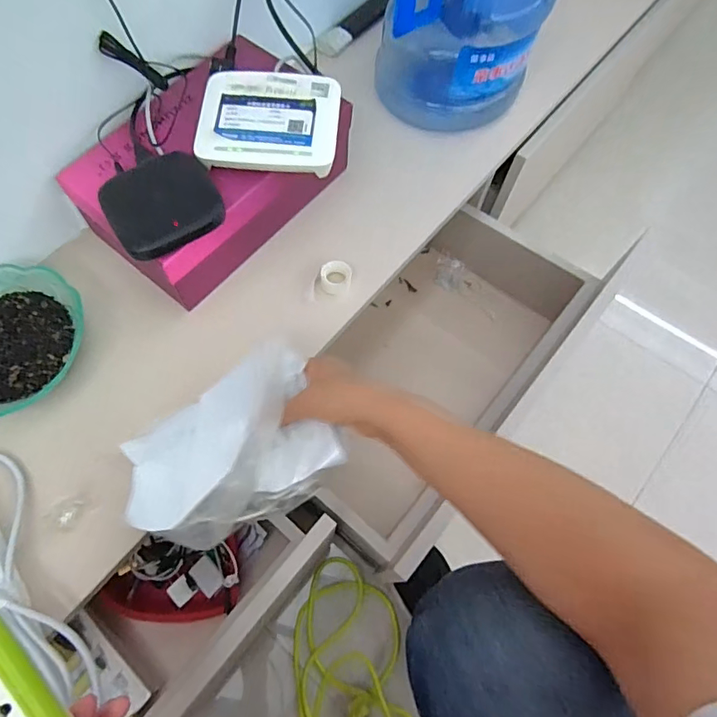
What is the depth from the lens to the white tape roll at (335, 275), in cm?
57.3
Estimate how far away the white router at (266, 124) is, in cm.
53.0
